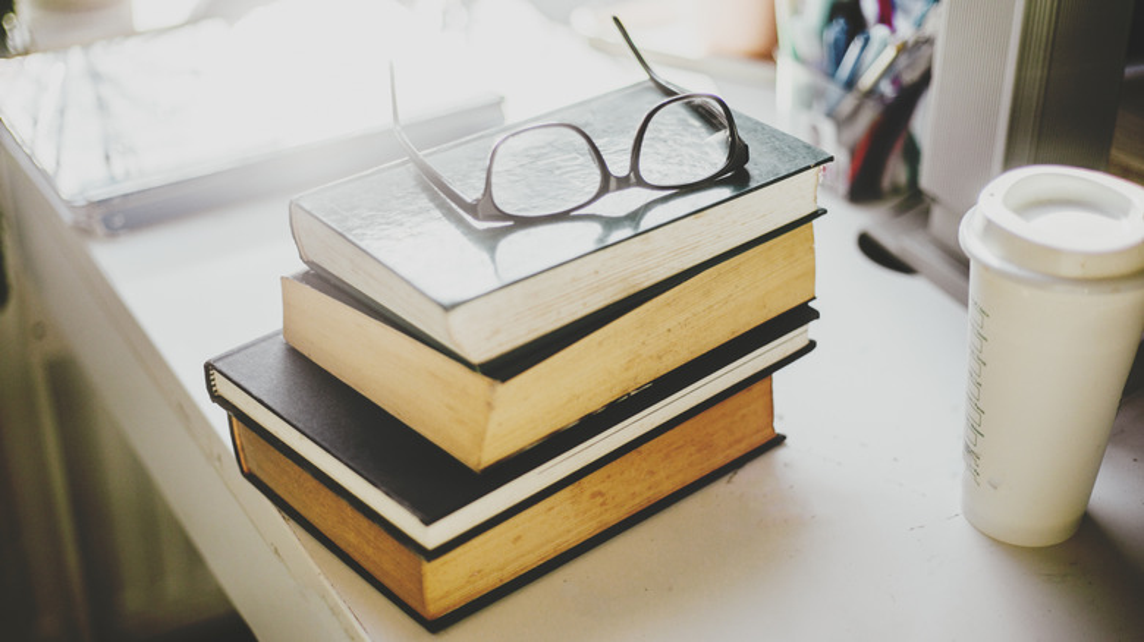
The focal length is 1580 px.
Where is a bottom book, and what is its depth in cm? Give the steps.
Location: (524, 526)
Edge pixels: (321, 540), (779, 438)
Span in pixels = sqrt((779 - 321)^2 + (540 - 438)^2) = 469 px
True span ≈ 20.8 cm
Depth = focal length * true span / span in pixels = 1580 * 20.8 / 469 = 70.1 cm
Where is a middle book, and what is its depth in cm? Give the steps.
Location: (555, 359)
Edge pixels: (317, 364), (810, 298)
Span in pixels = sqrt((810 - 317)^2 + (364 - 298)^2) = 497 px
True span ≈ 21.3 cm
Depth = focal length * true span / span in pixels = 1580 * 21.3 / 497 = 67.7 cm
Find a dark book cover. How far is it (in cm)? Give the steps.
Location: (421, 459)
Edge pixels: (228, 411), (813, 345)
Span in pixels = sqrt((813 - 228)^2 + (411 - 345)^2) = 589 px
True span ≈ 25.6 cm
Depth = focal length * true span / span in pixels = 1580 * 25.6 / 589 = 68.7 cm
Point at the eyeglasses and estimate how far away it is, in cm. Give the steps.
Location: (581, 164)
Edge pixels: (431, 182), (737, 132)
Span in pixels = sqrt((737 - 431)^2 + (182 - 132)^2) = 310 px
True span ≈ 14.1 cm
Depth = focal length * true span / span in pixels = 1580 * 14.1 / 310 = 71.9 cm
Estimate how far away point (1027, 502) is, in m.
0.683
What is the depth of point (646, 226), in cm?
65.7
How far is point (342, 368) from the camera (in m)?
0.708
